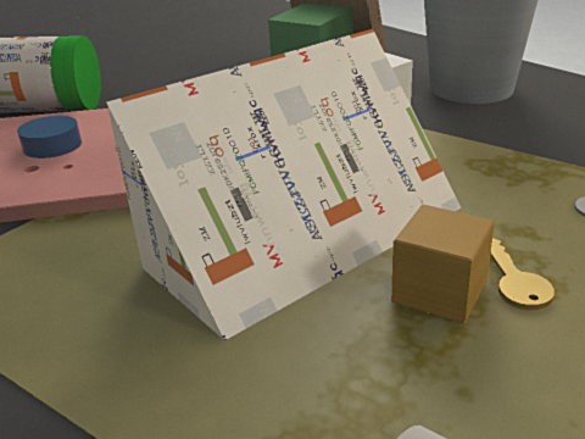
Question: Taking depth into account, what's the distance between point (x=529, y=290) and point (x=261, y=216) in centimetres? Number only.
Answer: 11.5

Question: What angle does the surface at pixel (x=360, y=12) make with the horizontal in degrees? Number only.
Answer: 68

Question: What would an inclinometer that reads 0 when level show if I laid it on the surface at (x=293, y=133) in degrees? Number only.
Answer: 50

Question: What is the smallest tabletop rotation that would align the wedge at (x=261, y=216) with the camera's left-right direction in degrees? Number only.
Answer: 39

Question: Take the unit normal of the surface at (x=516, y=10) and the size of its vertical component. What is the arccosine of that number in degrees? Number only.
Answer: 83

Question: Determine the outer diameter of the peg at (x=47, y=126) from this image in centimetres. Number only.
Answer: 3.3

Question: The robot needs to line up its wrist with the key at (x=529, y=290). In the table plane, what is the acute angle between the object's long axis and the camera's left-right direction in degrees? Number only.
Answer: 74

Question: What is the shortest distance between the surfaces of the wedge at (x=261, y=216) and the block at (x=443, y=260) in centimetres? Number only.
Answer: 1.7

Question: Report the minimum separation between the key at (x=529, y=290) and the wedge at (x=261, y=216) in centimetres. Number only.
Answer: 2.9

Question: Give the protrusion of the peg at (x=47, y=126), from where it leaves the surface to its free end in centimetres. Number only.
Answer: 1.3

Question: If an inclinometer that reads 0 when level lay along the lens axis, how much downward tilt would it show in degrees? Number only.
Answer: 31

